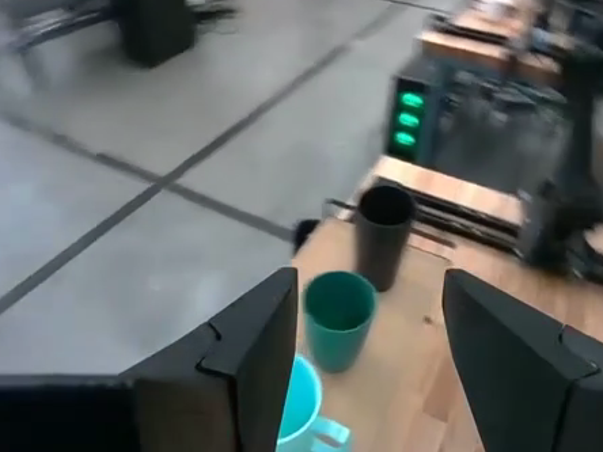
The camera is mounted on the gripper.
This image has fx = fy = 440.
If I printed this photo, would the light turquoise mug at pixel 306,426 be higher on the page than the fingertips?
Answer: no
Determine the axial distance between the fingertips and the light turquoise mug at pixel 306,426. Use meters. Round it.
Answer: 0.18
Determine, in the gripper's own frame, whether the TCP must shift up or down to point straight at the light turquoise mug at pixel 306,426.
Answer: down
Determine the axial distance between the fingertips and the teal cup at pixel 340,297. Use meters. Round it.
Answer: 0.34
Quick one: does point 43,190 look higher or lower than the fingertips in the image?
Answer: higher
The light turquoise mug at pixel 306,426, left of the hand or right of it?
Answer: left
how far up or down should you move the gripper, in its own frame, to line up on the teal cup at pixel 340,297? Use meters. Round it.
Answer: down 0.20
